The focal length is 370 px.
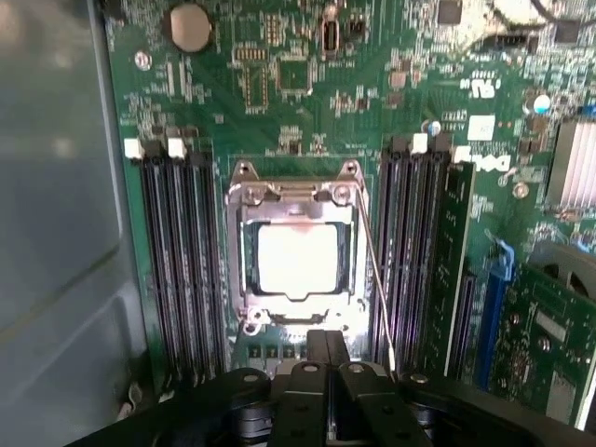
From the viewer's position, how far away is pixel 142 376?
0.722 feet

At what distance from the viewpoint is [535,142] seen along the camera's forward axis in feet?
0.621

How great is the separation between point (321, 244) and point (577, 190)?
13.5 centimetres

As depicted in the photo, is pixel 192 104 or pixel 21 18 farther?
pixel 192 104

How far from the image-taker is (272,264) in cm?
20.0

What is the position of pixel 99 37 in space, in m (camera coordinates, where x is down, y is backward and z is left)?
(-0.089, -0.169, 0.092)

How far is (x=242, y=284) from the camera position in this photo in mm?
207

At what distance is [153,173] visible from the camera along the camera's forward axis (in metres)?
0.187

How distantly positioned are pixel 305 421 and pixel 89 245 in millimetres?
133

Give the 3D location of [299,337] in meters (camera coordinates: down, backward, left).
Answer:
(0.066, -0.221, -0.001)

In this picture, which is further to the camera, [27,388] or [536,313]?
[536,313]

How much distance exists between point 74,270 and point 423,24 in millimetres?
193

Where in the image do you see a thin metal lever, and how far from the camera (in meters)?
[378,280], 0.204 meters

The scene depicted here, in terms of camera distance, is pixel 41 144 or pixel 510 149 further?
pixel 510 149

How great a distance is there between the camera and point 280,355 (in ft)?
0.738

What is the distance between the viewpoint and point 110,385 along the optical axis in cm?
18.7

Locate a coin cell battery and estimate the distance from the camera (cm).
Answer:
[189,25], 16.8 cm

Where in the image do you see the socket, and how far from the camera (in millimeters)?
(244, 200), 191 millimeters

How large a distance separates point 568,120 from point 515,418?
17.2cm

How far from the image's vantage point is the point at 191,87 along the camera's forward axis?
0.592 ft
